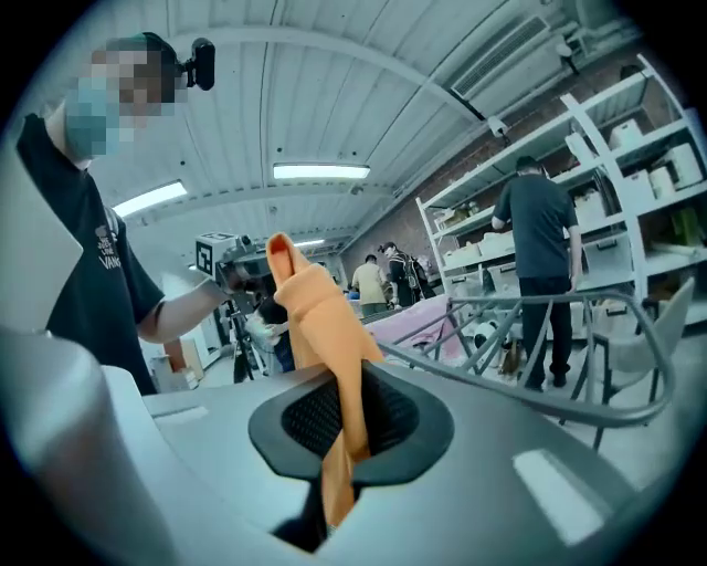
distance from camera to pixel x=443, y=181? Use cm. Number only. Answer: 222.0
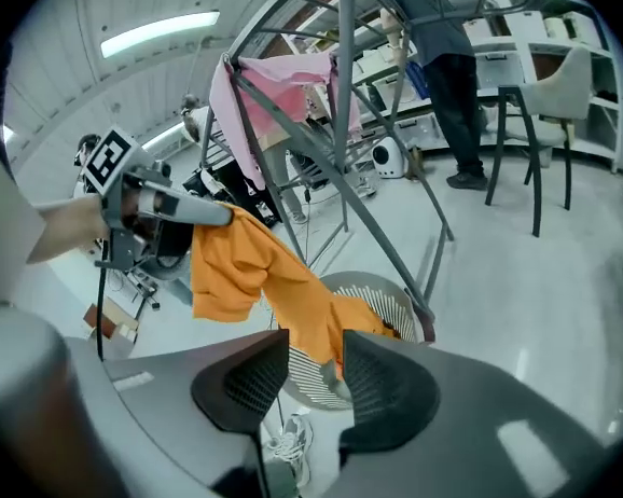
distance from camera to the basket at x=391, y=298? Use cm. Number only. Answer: 37.3
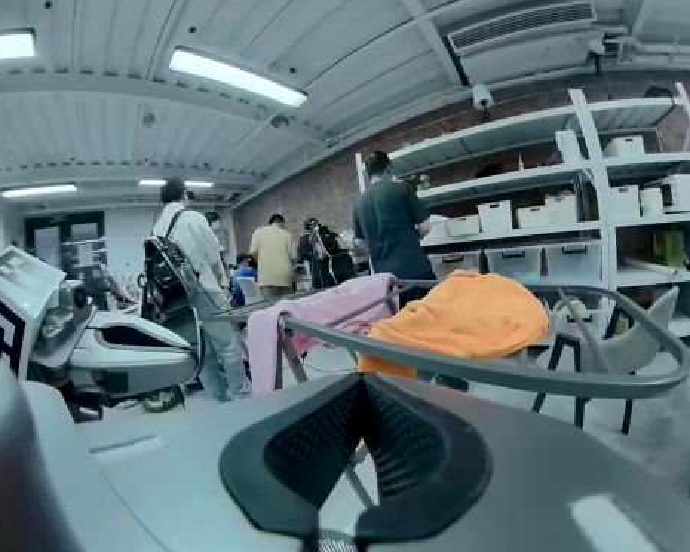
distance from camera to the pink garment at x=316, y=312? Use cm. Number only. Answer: 55.3
